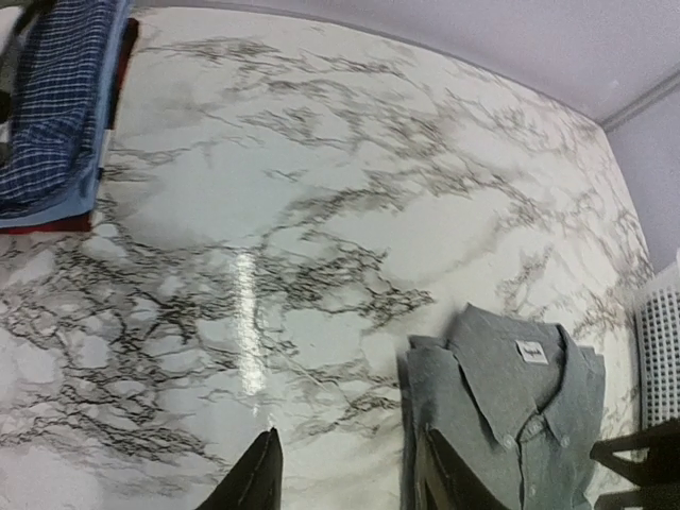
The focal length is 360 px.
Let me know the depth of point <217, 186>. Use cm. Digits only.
24.6

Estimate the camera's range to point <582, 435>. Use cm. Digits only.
27.3

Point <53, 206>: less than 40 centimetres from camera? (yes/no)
Yes

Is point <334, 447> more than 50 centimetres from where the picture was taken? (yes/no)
No

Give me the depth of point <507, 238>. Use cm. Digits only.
34.6

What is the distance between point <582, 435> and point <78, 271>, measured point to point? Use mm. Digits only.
450

